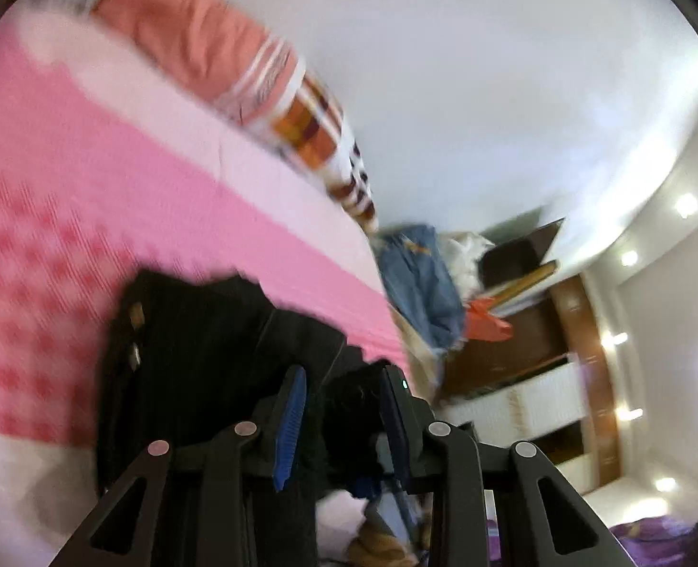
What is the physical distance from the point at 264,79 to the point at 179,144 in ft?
0.601

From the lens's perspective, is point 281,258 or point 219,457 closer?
point 219,457

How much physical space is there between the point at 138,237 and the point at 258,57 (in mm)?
340

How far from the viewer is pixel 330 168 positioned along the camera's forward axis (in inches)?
23.17

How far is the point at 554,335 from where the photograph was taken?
3.042 metres

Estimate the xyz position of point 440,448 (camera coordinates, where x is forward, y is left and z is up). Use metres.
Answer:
(0.066, -0.025, -0.043)

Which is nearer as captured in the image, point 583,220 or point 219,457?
point 219,457

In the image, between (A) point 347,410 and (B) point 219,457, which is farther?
(A) point 347,410

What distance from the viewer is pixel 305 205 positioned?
1.785 feet

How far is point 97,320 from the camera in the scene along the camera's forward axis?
143mm

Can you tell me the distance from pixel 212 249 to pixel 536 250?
1891 mm

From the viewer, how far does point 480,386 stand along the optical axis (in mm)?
3295

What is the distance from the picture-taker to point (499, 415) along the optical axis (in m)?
3.147

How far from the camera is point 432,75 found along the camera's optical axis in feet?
1.792

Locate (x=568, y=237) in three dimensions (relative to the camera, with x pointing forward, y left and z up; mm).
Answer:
(1793, -1700, 374)

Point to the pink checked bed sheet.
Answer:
[79, 202]

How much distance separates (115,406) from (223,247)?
20.5cm

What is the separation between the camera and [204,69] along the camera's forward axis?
0.290 m

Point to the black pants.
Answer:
(198, 355)
